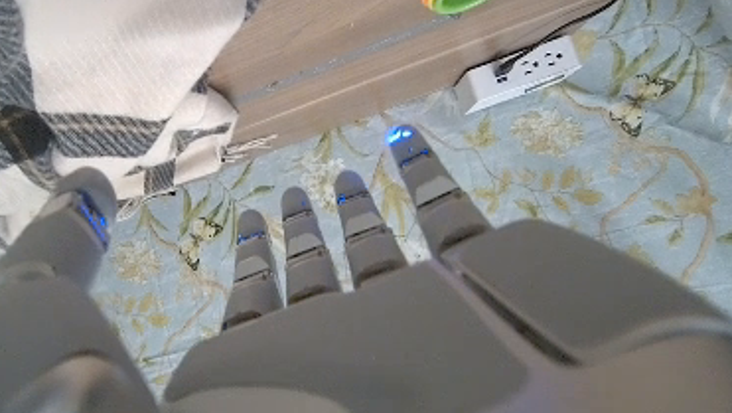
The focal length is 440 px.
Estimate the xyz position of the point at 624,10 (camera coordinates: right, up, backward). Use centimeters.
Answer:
(34.2, 24.9, -70.1)

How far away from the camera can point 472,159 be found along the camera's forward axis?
721mm

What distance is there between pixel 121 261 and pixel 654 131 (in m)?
0.835

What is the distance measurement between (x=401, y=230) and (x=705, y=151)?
0.408 metres

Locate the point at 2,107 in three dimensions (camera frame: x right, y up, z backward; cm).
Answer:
(-22.6, 5.7, -23.0)

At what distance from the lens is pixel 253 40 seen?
13.23 inches

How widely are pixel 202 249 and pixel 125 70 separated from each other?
49.6cm

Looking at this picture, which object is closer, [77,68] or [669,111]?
[77,68]

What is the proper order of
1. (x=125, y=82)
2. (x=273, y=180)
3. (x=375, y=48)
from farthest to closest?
(x=273, y=180)
(x=375, y=48)
(x=125, y=82)

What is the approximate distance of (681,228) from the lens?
719mm

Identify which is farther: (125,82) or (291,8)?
(291,8)

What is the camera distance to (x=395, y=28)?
0.424 meters

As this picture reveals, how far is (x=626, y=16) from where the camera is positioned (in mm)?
704

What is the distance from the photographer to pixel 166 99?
0.899 feet

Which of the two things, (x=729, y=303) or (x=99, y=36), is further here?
(x=729, y=303)

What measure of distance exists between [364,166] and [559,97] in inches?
11.81

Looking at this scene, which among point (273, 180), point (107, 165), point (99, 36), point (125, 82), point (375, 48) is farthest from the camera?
point (273, 180)

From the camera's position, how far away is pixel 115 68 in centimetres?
23.8

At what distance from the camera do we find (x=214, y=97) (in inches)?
14.40

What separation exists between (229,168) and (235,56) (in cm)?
38.0

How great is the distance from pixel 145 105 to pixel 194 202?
45.8 centimetres

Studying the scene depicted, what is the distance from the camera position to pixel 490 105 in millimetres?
723

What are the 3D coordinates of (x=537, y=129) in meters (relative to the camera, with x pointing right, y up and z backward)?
(0.244, 0.107, -0.735)
